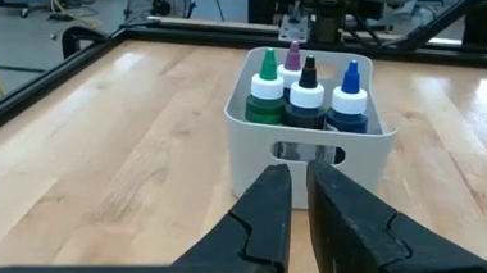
[request] Tell me the distance from the viewpoint to the bottle at pixel x=263, y=101. [inches] Number only.
[reply] 13.9
[request] L/R offset to the bottle at pixel x=263, y=101 from the tips? [inches]
[reply] left by 0.2
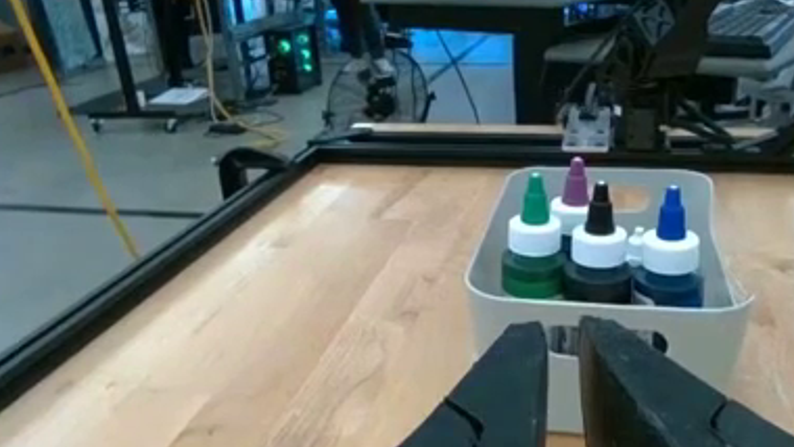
[request] Tell me the distance from the viewpoint to the small dark food coloring bottle at pixel x=596, y=266. [inches] Number only.
[reply] 13.2
[request] L/R offset to the small dark food coloring bottle at pixel x=596, y=266 from the tips? [inches]
[reply] right by 1.6
